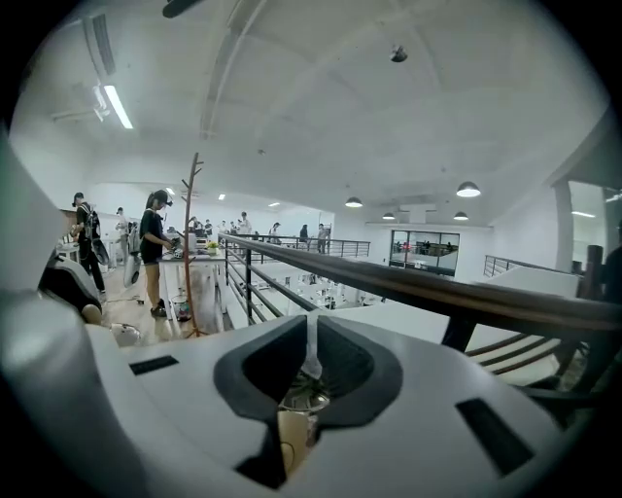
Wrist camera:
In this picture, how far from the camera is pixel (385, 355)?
~6cm.
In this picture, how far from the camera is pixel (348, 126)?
~260cm.
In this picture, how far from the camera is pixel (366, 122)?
~240cm.
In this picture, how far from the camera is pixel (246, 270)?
~130cm.
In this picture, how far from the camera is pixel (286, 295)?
~76cm.
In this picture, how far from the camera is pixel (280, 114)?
~237cm.
